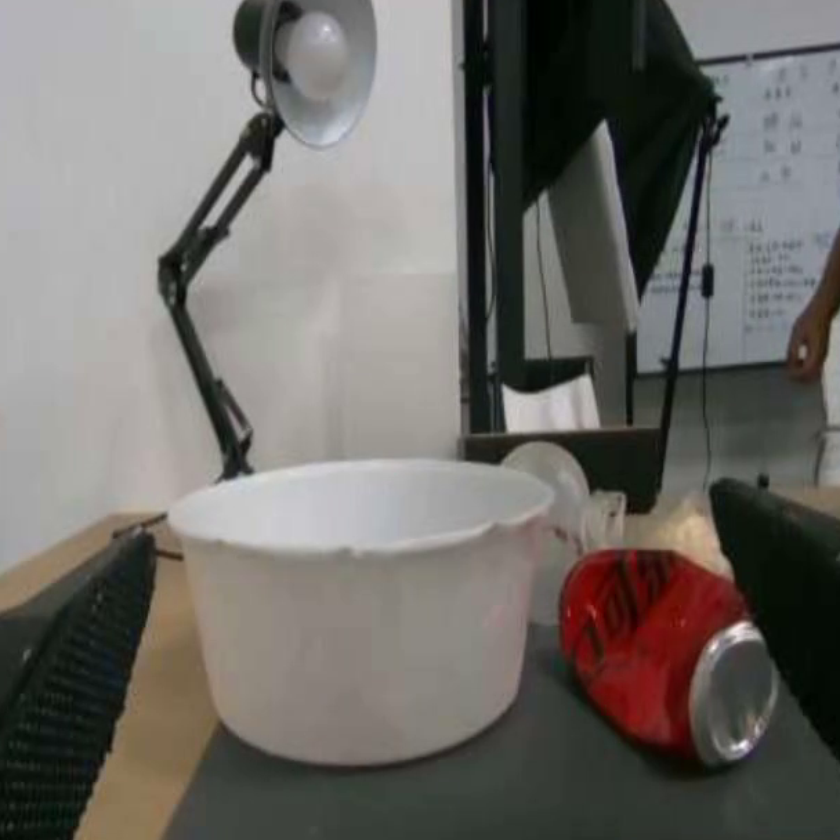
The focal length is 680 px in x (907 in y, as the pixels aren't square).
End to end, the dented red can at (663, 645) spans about 12 cm.
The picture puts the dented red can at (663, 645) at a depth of 34 cm.
